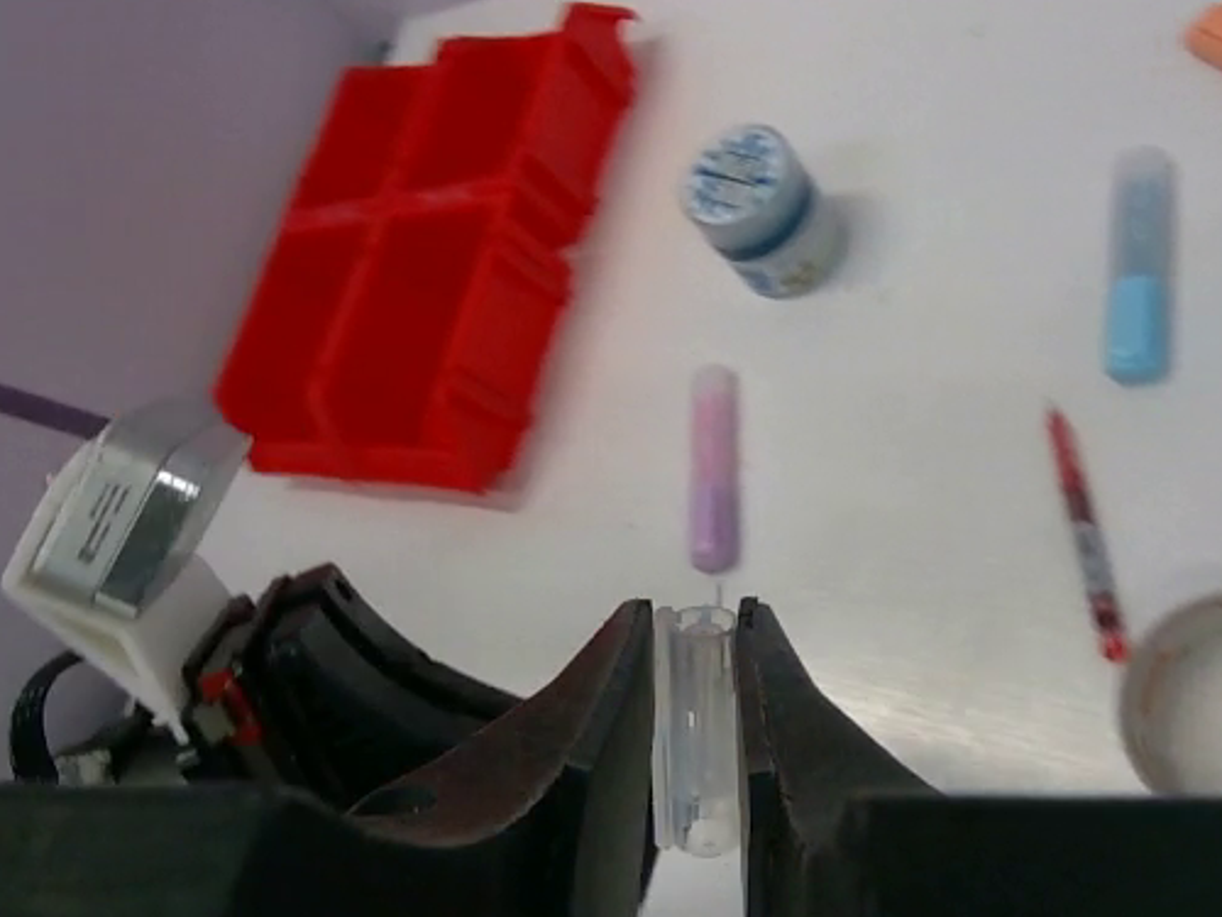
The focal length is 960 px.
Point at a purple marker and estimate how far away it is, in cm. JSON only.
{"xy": [714, 394], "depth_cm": 52.8}
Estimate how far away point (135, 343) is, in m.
0.753
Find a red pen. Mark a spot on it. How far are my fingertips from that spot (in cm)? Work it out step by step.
Where the fingertips would meet: at (694, 627), depth ≈ 14.9 cm
Red pen: at (1071, 480), depth ≈ 41.9 cm
Forward = object depth - fingertip depth = 41.9 - 14.9 = 27.0 cm
Right of the fingertips ≈ 15.4 cm
Down from the fingertips ≈ -2.9 cm
Distance = √(forward² + right² + down²) = √(27.0² + 15.4² + (-2.9)²) = 31.2 cm
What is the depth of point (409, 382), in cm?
64.7
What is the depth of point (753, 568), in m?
0.489
